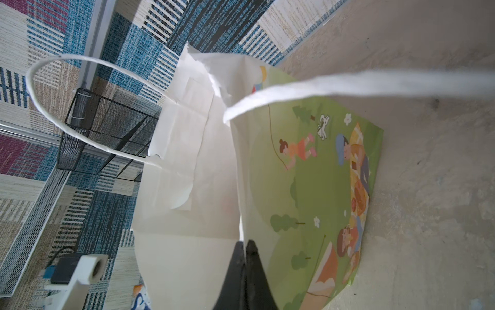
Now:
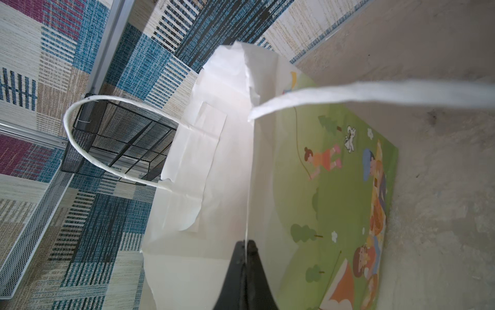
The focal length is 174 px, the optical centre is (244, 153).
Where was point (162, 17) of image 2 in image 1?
[151, 5]
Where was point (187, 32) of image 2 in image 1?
[178, 21]
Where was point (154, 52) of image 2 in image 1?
[146, 43]
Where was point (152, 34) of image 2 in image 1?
[142, 24]
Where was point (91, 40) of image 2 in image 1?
[79, 32]
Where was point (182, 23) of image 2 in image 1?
[173, 11]
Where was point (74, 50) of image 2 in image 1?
[63, 43]
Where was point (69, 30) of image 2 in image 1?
[55, 22]
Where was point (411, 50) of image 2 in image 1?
[413, 30]
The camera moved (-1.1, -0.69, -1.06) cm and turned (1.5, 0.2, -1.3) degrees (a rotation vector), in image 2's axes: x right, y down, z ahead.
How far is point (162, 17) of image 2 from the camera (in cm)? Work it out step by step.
In image 1: (151, 5)
Lens distortion: small, but non-square pixels can throw off triangulation
Depth by eye ≈ 42.0 cm
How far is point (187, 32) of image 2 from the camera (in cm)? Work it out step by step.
In image 1: (178, 21)
Lens distortion: small, but non-square pixels can throw off triangulation
Depth by eye ≈ 45.0 cm
